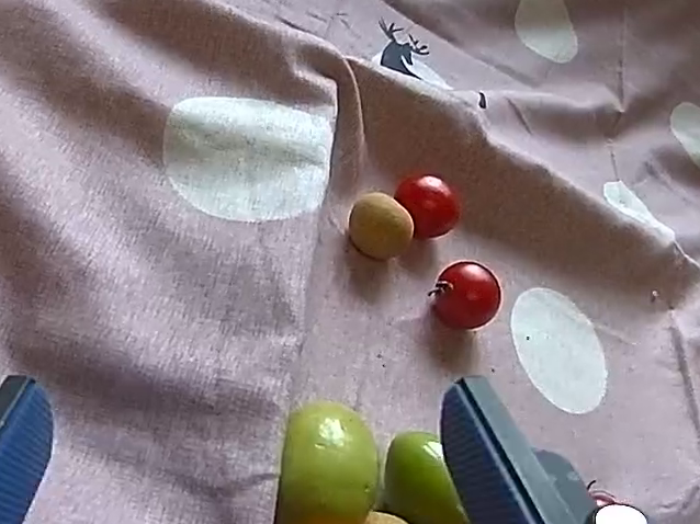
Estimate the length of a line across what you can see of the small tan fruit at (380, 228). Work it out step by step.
Actual span ≈ 2.8 cm
Edges: (354, 202), (403, 250)
Apparent span = √((403 − 354)² + (250 − 202)²) = 69 px
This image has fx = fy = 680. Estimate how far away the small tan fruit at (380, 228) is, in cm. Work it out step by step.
Distance = focal length × actual span / apparent span = 680 × 2.8 / 69 = 27.6 cm
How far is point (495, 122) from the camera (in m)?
0.343
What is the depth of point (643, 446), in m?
0.274
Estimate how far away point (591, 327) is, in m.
0.320
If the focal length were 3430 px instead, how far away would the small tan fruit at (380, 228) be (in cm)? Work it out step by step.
Distance = focal length × actual span / apparent span = 3430 × 2.8 / 69 = 139.2 cm
